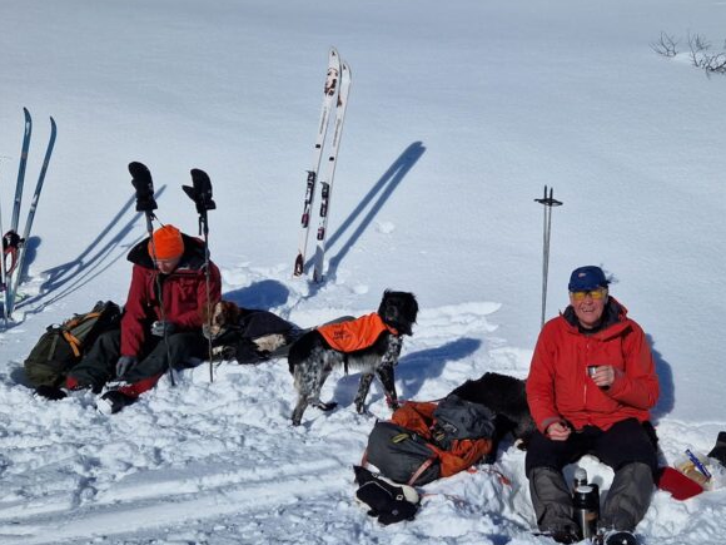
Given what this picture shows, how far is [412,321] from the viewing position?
4.64 m

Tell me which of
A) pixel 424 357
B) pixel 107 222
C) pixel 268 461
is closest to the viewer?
pixel 268 461

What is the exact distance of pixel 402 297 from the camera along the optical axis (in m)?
4.65

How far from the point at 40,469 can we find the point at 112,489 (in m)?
0.51

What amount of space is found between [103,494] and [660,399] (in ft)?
11.8

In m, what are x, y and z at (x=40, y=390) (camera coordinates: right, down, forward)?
(-2.19, 0.81, 5.15)

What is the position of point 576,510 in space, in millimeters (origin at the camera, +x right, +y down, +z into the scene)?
(1115, 1241, 3588)

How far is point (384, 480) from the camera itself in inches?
152

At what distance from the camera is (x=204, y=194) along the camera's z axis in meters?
6.23

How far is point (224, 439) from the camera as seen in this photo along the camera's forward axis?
4.68m

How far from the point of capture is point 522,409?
4.58 m

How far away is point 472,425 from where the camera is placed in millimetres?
4174

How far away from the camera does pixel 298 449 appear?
4.53m

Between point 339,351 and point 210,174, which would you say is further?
point 210,174

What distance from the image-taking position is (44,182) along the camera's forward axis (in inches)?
344

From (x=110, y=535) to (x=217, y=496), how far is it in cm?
56

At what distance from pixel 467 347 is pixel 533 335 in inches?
22.0

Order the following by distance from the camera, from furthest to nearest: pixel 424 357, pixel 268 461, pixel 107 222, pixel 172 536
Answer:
pixel 107 222 > pixel 424 357 > pixel 268 461 > pixel 172 536

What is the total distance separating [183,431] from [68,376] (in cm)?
116

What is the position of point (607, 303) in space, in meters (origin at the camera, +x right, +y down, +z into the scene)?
(1.46, 0.19, 4.08)

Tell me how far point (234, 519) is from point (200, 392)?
61.9 inches

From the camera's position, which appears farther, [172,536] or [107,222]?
[107,222]

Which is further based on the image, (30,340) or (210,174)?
(210,174)
